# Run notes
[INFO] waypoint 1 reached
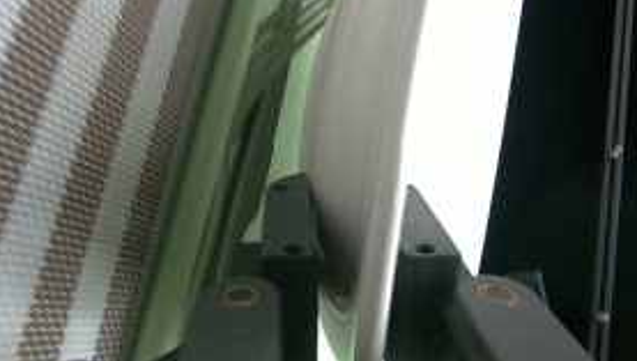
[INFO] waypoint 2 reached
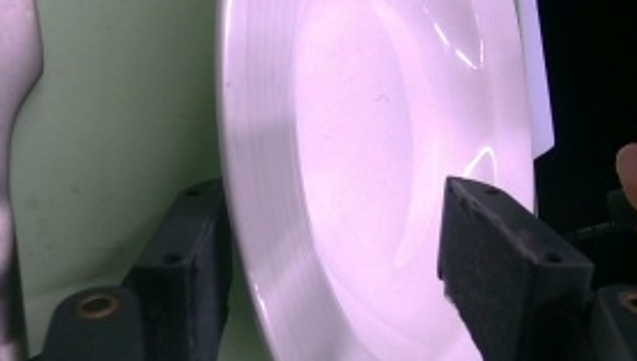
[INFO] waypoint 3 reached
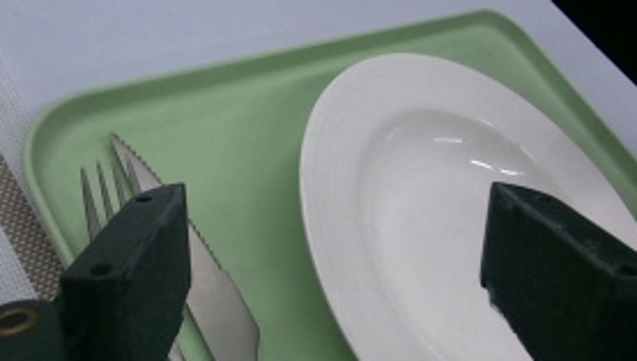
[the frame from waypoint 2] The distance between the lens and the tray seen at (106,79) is 10.2 cm.
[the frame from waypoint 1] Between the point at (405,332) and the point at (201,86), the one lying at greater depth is the point at (201,86).
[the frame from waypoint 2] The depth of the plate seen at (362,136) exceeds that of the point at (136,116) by 6.4 cm.
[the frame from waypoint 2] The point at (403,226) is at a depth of 19.2 cm.
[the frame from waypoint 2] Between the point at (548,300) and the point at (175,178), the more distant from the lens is the point at (175,178).
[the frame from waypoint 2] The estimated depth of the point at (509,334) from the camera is 7.6 cm.
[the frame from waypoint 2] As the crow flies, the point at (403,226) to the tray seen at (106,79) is 12.4 cm.
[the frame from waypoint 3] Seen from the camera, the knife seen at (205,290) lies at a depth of 18.6 cm.
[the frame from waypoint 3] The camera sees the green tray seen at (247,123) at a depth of 24.0 cm.
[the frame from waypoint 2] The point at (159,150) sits 11.2 cm from the camera.
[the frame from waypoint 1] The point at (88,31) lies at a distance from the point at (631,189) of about 127.0 cm.
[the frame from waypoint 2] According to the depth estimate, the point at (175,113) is 11.6 cm from the camera.
